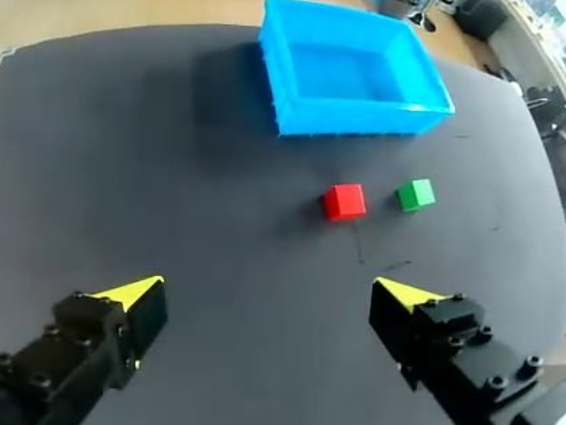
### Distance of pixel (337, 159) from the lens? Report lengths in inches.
Around 12.5 inches.

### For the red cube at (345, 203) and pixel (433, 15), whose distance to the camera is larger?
Pixel (433, 15) is the farther one.

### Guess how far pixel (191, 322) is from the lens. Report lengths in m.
I'd estimate 0.238 meters.

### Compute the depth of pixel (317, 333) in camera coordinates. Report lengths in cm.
Pixel (317, 333) sits about 26.3 centimeters away.

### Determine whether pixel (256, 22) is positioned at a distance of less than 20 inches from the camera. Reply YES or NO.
NO

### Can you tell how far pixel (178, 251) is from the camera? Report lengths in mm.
It's about 251 millimeters away.

